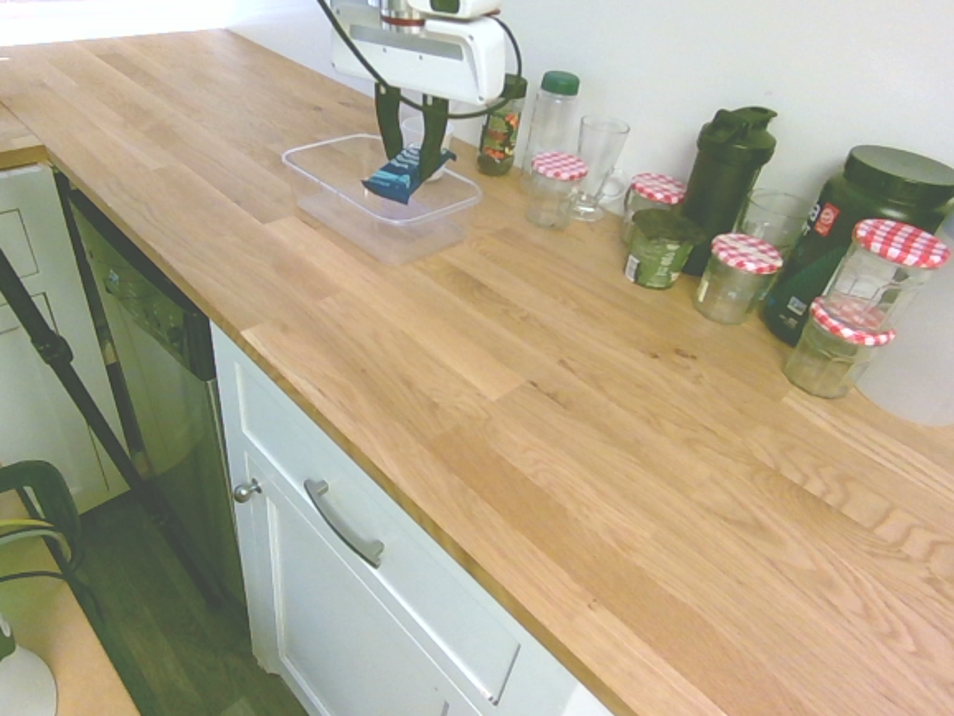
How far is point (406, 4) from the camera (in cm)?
59.0
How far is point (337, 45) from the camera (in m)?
0.69
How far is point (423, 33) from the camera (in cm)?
62.2
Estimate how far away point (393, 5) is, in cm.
59.6
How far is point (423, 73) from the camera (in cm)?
64.0
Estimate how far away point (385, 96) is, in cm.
69.0
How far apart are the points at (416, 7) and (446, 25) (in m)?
0.03
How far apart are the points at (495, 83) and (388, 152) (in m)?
0.16
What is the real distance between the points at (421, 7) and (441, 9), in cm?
2.0
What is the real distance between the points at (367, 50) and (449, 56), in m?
0.10
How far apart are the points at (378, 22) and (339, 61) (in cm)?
7.2
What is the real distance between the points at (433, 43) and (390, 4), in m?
0.05
